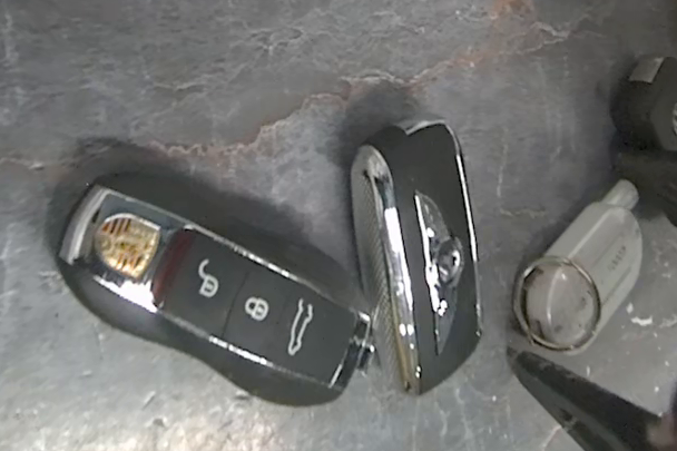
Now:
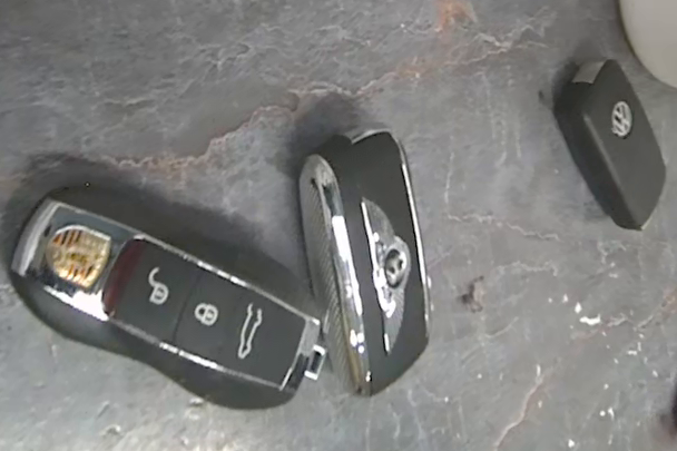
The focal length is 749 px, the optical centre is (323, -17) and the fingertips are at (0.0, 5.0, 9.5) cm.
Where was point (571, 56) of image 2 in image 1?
[630, 50]
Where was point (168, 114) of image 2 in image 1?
[218, 99]
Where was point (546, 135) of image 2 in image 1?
[601, 129]
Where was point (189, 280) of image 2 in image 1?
[239, 272]
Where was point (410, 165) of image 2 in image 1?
[463, 157]
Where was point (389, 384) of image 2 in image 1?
[438, 383]
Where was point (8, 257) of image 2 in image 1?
[56, 244]
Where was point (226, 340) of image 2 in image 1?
[276, 335]
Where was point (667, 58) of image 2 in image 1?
out of view
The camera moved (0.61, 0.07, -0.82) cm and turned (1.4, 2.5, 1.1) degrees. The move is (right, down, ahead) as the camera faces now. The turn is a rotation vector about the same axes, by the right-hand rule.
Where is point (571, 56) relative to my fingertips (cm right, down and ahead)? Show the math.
Same point in image 1: (630, 50)
Lens distortion: small
Without the rotation = (630, 50) rotated by (-1.4, -2.5, -1.1) degrees = (595, 62)
Shift in x = 595 - 571 = 24 px
Pixels from centre = 595 - 323 = 272 px
Depth = (focal length × move right - pixels from centre × move ahead) / shift = (749 × 0.61 - 272 × (-0.82)) / 24 = (456.89 - (-223.04)) / 24 = 679.93 / 24 = 28.3 cm
Right of the camera ≈ 9.4 cm
Down from the camera ≈ 2.6 cm
From the fingertips = (right, down, depth) - fingertips = (9.4, 2.6, 28.3) - (0.0, 5.0, 9.5) = (9.4, -2.4, 18.8) cm
Would the fingertips close on that exact spot? no
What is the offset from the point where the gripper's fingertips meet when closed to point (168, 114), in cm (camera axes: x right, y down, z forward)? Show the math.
Same point in image 1: (218, 99)
Lens distortion: small
Without the rotation = (218, 99) rotated by (-1.4, -2.5, -1.1) degrees = (186, 121)
Shift in x = 186 - 168 = 18 px
Pixels from centre = 186 - 323 = -137 px
Depth = (focal length × move right - pixels from centre × move ahead) / shift = (749 × 0.61 - (-137) × (-0.82)) / 18 = (456.89 - 112.34) / 18 = 344.55 / 18 = 19.1 cm
Right of the camera ≈ -4.0 cm
Down from the camera ≈ 3.1 cm
From the fingertips = (right, down, depth) - fingertips = (-4.0, 3.1, 19.1) - (0.0, 5.0, 9.5) = (-4.0, -1.9, 9.6) cm
Would the fingertips close on that exact spot? no
